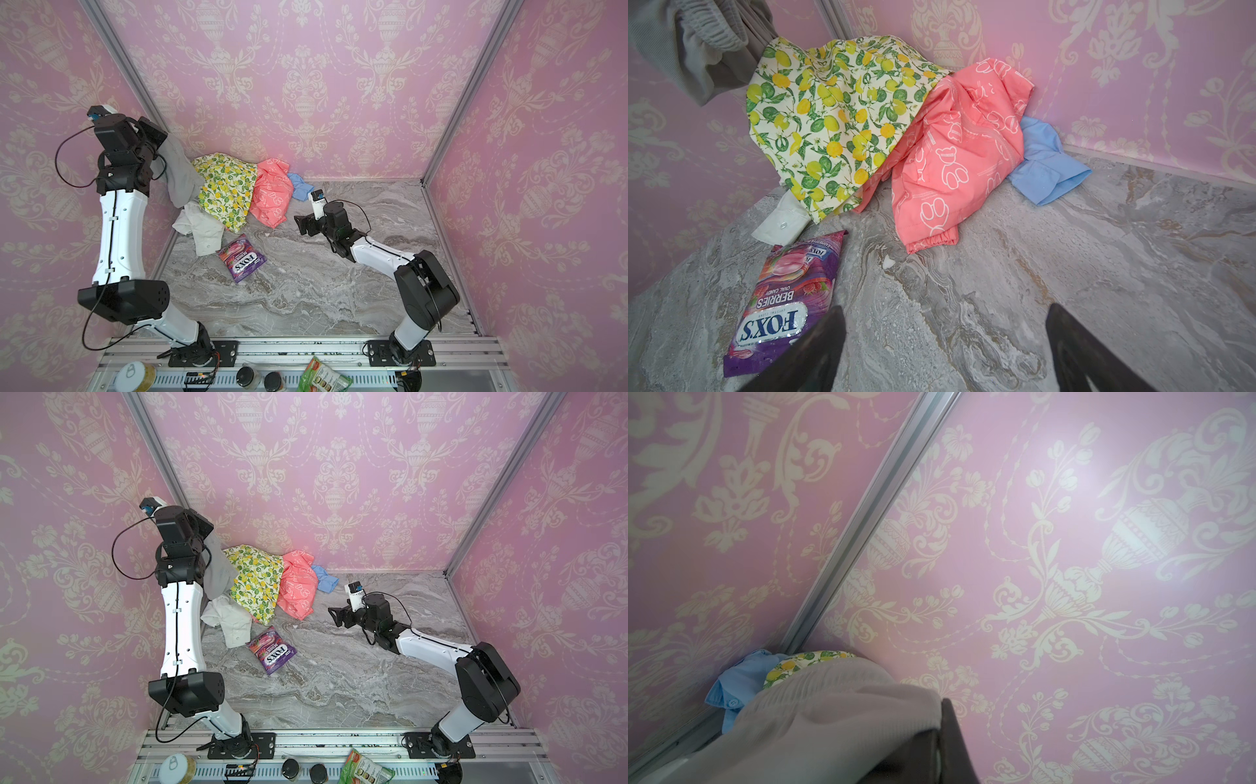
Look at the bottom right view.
**Question:** Camera distance of the spot at pixel column 1077, row 578? Roughly is fine.
**Answer:** 0.34 m

**Question:** Need to know if the spot at pixel column 904, row 636 is further from the camera than the spot at pixel column 768, row 440. Return a boolean.
**Answer:** true

**Question:** How far off is the spot at pixel column 765, row 525 from whoever took this picture? Roughly is fine.
**Answer:** 0.23 m

**Question:** Compute the norm of the vector from the spot at pixel column 768, row 440 to the spot at pixel column 1077, row 578. Roughly is fine.
**Answer:** 0.40 m

**Question:** What's the camera depth reading for the spot at pixel column 1194, row 613? Roughly is fine.
**Answer:** 0.31 m

